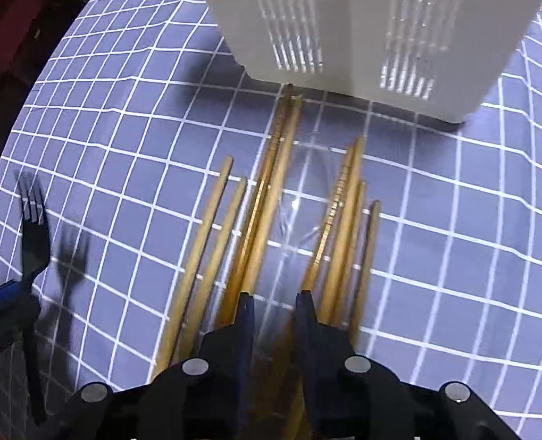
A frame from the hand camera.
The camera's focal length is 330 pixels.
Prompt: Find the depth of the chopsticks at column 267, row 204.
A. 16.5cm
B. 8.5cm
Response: A.

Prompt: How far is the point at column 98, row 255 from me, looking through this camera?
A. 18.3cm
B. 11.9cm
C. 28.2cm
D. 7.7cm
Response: A.

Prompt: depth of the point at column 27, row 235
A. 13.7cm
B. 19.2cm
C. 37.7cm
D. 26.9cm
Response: A.

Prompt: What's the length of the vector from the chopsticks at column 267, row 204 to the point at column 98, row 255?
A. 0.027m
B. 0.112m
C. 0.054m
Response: B.

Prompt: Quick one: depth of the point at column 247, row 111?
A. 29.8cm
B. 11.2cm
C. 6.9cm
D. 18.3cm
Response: D.

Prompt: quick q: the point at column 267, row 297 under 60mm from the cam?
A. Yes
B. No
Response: B.

